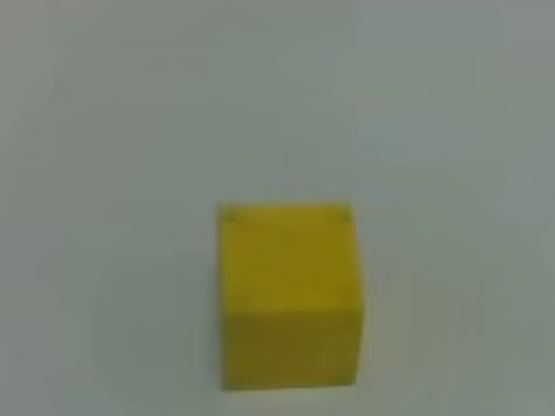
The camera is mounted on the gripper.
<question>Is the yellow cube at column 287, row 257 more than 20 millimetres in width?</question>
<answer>yes</answer>
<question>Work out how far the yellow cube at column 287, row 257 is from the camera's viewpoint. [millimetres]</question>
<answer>The yellow cube at column 287, row 257 sits about 375 millimetres away.</answer>
